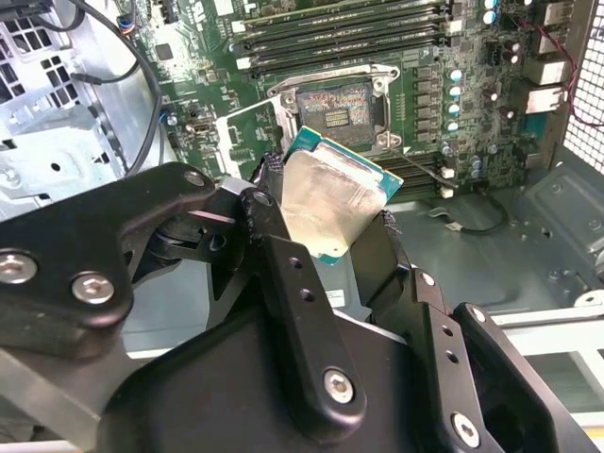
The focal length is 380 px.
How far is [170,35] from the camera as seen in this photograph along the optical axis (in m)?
0.27

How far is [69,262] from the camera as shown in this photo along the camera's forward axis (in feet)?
0.20

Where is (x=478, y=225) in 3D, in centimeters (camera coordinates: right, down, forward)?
(14.9, 0.0, 31.1)

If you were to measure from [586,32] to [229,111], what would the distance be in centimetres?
25.1

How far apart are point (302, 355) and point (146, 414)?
0.083 ft

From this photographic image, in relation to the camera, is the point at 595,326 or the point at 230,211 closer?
the point at 230,211

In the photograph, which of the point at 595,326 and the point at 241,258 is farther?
the point at 595,326

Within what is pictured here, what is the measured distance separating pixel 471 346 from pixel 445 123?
243 mm

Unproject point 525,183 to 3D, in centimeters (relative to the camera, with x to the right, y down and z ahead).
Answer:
(20.1, -3.7, 33.2)

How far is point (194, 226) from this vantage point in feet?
0.34

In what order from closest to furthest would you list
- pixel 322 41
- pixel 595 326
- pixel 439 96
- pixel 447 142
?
pixel 595 326, pixel 322 41, pixel 439 96, pixel 447 142

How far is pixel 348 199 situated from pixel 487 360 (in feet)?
0.24

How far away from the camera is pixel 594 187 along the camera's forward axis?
9.65 inches

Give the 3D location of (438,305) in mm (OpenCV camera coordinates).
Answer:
(40, 23, 107)

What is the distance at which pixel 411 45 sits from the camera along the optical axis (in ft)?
0.89

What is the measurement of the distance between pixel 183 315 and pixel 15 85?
0.19 metres

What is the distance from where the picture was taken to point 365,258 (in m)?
0.14

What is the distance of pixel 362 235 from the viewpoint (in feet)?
0.51

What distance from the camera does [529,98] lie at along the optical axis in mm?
265

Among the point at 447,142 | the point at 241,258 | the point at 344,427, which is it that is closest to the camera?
the point at 344,427

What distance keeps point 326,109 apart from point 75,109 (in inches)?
7.14

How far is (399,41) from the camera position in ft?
0.89

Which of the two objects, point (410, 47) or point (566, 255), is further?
point (410, 47)
